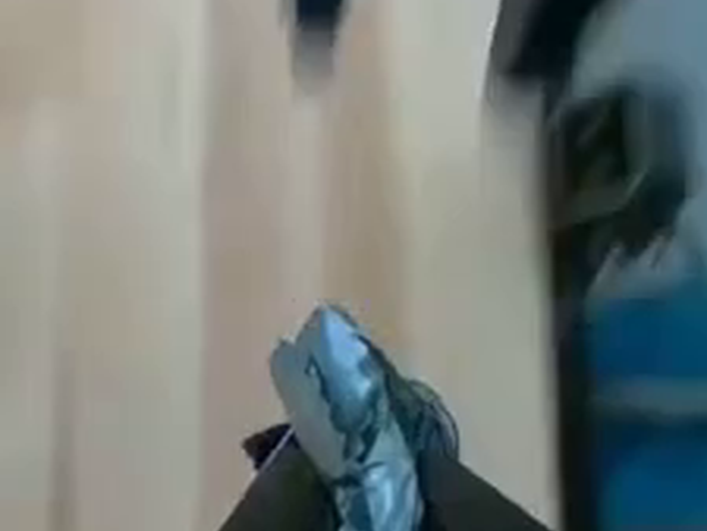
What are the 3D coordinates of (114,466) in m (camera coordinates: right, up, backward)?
(-0.073, -0.061, -0.302)

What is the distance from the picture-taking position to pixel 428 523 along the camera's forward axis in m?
0.089

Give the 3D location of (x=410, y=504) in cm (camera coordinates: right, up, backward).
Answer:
(0.5, -2.2, -9.2)

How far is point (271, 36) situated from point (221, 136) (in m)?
0.044

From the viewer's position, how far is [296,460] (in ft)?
0.331

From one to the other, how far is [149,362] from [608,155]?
180 mm

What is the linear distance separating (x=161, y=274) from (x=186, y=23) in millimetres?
89

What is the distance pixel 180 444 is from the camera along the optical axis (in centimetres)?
31.4

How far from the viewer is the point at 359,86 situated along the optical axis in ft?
1.236

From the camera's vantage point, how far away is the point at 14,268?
0.986 feet

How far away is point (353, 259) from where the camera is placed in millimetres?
360

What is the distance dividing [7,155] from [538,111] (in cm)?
21.0

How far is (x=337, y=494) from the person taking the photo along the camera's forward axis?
9.2cm

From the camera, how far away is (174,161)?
0.334m

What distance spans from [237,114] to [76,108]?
0.056m

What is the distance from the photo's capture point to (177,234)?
0.329 metres

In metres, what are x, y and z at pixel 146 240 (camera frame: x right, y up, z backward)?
(-0.067, 0.008, -0.323)
